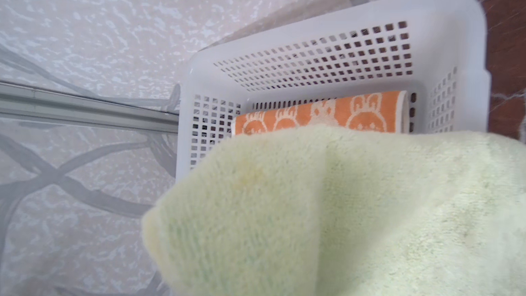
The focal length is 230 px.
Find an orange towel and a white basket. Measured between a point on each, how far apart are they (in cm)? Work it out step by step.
Orange towel: pixel (377, 111), depth ≈ 26.0 cm
White basket: pixel (408, 42), depth ≈ 20.8 cm
Difference across the image ≈ 5.0 cm
Depth difference = 26.0 − 20.8 = 5.2 cm
Distance = √(difference across the image² + depth difference²) = √(5.0² + 5.2²) = 7.2 cm
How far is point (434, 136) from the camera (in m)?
0.136
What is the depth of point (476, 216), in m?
0.133
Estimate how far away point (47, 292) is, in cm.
29.1
